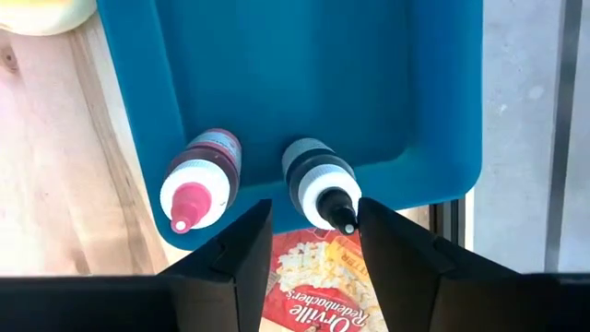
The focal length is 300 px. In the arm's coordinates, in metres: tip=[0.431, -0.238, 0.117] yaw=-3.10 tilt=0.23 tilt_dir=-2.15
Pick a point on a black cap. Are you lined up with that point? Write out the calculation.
Black cap: pixel (337, 208)
Going straight down, the gripper lands at: (306, 193)
Gap right in the picture ≈ 0.011 m
Gap up in the picture ≈ -0.002 m
Picture right, in the arm's axes = (cos(yaw), sin(yaw)) = (cos(-3.10), sin(-3.10)) = (-0.999, -0.042)
Picture up, in the arm's axes = (-sin(yaw), cos(yaw)) = (0.042, -0.999)
Move = gap right × picture right + gap up × picture up = 0.011 × (-0.999, -0.042) + (-0.002) × (0.042, -0.999) = (-0.011, 0.002) m
New position = tip + move = (0.431, -0.238) + (-0.011, 0.002) = (0.420, -0.236) m
Length of the move = √((-0.011)² + 0.002²) = 0.011 m
Lined up (within 0.02 m)? 0.011 < 0.02, so yes
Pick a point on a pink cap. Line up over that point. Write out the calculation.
Pink cap: pixel (195, 188)
Going straight down, the gripper lands at: (306, 193)
Gap right in the picture ≈ -0.049 m
Gap up in the picture ≈ 0.005 m
Picture right, in the arm's axes = (cos(yaw), sin(yaw)) = (cos(-3.10), sin(-3.10)) = (-0.999, -0.042)
Picture up, in the arm's axes = (-sin(yaw), cos(yaw)) = (0.042, -0.999)
Move = gap right × picture right + gap up × picture up = -0.049 × (-0.999, -0.042) + 0.005 × (0.042, -0.999) = (0.049, -0.003) m
New position = tip + move = (0.431, -0.238) + (0.049, -0.003) = (0.480, -0.241) m
Length of the move = √(0.049² + (-0.003)²) = 0.049 m
Lined up to begin with (within 0.02 m)? 0.049 ≥ 0.02, so no
